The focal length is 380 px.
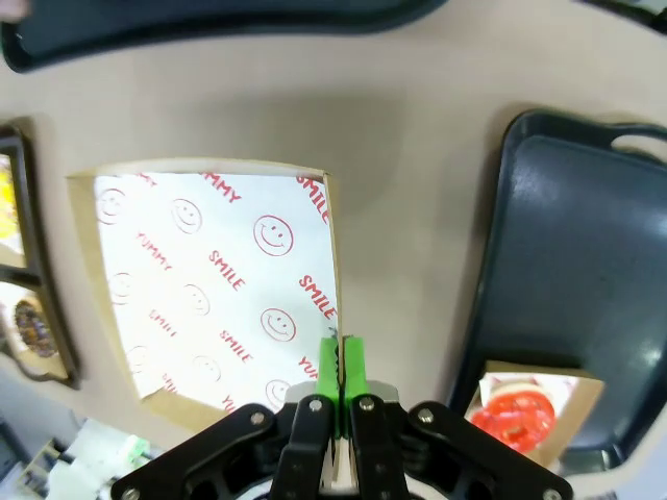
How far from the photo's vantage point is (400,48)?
246 mm

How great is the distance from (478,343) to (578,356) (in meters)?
0.112

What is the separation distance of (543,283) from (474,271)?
6.4 cm

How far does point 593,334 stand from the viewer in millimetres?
303

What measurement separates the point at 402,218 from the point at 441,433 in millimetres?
225

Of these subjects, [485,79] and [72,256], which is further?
[72,256]

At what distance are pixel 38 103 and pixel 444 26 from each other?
0.425 m

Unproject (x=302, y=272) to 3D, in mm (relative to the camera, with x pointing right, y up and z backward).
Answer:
(-13, -5, -135)

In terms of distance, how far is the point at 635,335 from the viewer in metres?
0.296

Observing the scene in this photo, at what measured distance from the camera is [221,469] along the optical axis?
81 mm

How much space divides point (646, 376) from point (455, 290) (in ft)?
0.883

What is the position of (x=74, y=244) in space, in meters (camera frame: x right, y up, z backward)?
(-0.309, 0.017, -0.368)

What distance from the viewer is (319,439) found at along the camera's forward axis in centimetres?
8.5

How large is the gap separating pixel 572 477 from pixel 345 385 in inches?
19.81

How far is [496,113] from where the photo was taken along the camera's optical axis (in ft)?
0.833

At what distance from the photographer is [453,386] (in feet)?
1.058

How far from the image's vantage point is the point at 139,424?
0.480 meters

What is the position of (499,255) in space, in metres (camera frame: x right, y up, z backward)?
(0.132, 0.002, -0.292)

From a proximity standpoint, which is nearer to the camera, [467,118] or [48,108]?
[467,118]

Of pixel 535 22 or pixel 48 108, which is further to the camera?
pixel 48 108

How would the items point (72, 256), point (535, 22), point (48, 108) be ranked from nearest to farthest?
point (535, 22), point (48, 108), point (72, 256)

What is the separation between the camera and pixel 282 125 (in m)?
0.280

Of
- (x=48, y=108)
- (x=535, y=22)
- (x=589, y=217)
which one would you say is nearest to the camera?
(x=535, y=22)
